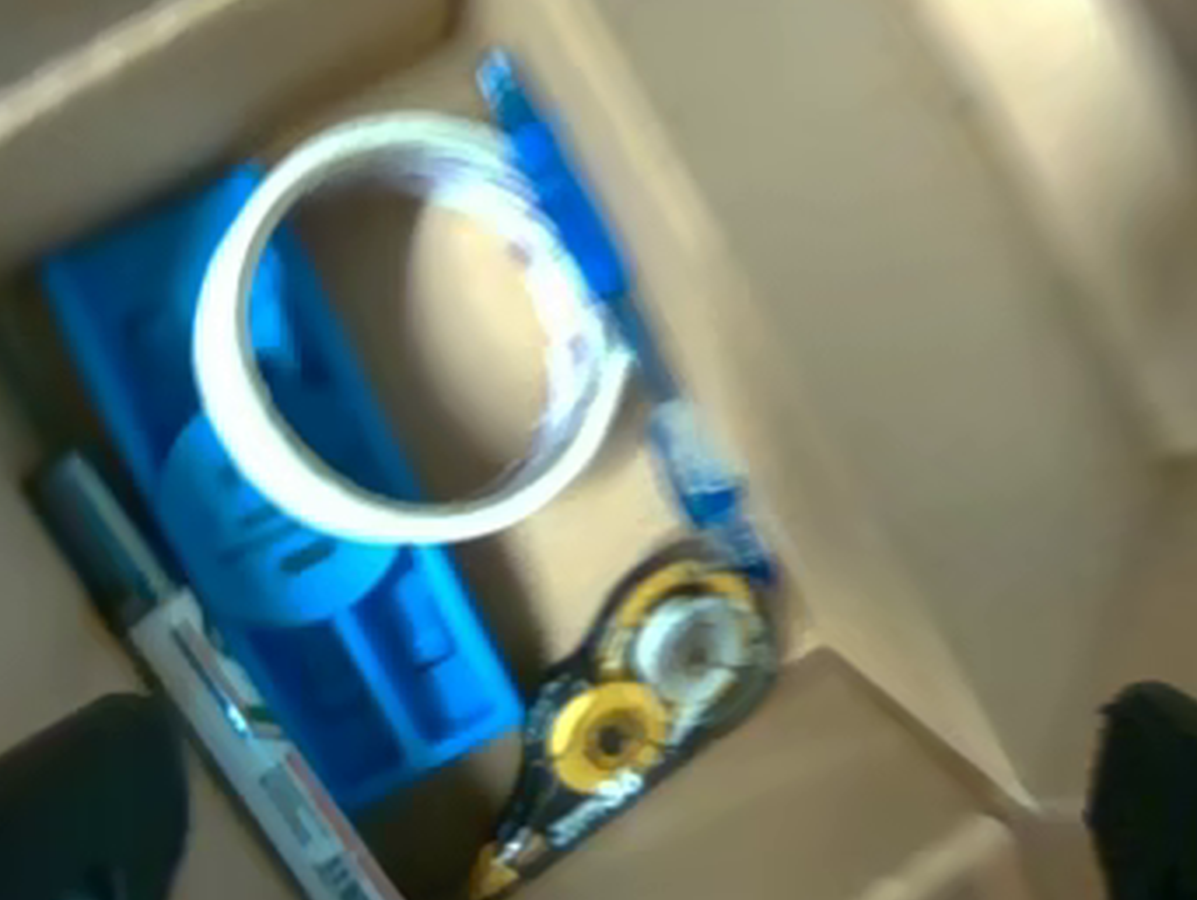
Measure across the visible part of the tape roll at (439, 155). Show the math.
Actual size ≈ 8.6 cm
Edge pixels: (288, 160), (499, 527)
Apparent size = √((499 − 288)² + (527 − 160)²) = 423 px
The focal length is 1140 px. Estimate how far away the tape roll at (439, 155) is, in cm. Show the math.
Depth = focal length × actual size ÷ apparent size = 1140 × 8.6 ÷ 423 = 23.2 cm
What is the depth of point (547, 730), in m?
0.261
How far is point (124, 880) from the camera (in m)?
0.087
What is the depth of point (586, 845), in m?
0.268
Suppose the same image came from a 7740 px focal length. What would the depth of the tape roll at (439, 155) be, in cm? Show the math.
Depth = focal length × actual size ÷ apparent size = 7740 × 8.6 ÷ 423 = 157.4 cm
